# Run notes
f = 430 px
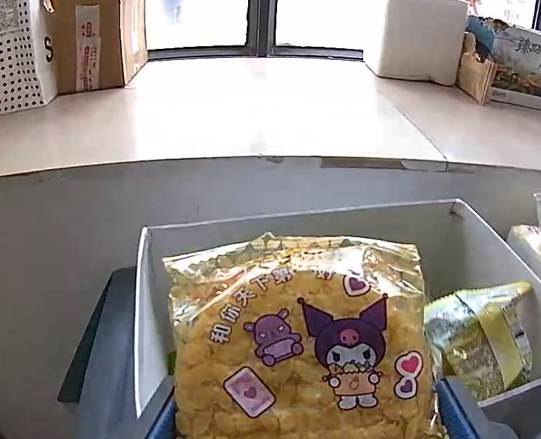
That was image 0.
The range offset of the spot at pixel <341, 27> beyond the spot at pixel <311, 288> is 31in.
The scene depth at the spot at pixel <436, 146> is 18in.
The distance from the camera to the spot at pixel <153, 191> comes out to 17in.
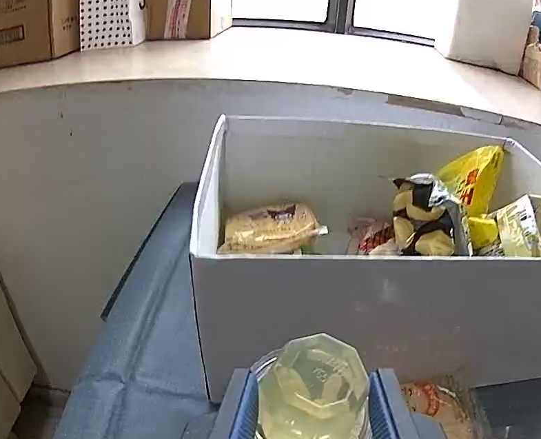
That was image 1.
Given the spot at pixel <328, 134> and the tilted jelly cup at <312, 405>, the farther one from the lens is the spot at pixel <328, 134>.
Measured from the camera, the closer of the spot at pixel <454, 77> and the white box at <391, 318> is the white box at <391, 318>.
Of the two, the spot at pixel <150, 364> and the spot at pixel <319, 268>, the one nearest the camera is the spot at pixel <319, 268>.
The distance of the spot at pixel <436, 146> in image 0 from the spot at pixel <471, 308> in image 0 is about 10in.
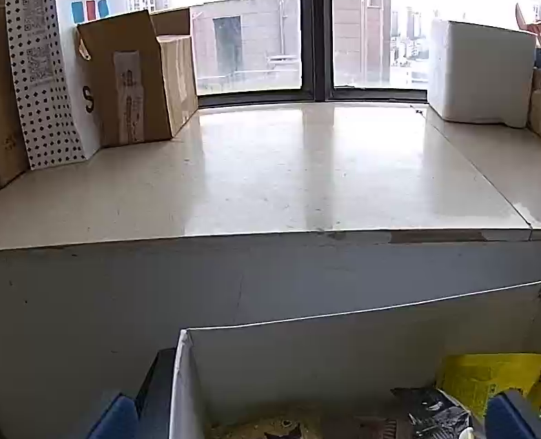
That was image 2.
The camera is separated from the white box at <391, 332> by 11in.
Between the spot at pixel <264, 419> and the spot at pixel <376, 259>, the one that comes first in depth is the spot at pixel <264, 419>.
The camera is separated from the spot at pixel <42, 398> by 19in.
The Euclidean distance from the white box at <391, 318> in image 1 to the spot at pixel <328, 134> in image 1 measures 8in.
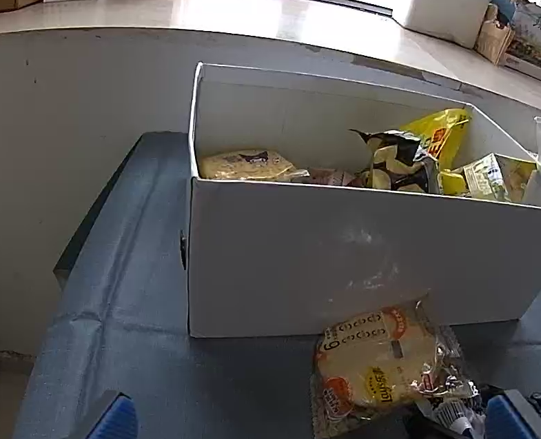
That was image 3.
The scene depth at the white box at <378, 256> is 10in.
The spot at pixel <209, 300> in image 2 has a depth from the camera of 15in.
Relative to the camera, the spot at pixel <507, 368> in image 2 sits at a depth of 9in.
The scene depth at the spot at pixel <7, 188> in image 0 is 16in.
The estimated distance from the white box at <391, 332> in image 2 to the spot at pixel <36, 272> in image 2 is 14in.
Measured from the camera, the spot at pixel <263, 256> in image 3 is 9in away.
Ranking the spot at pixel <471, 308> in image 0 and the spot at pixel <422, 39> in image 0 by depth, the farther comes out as the spot at pixel <422, 39> in image 0.
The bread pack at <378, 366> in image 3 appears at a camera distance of 9in.
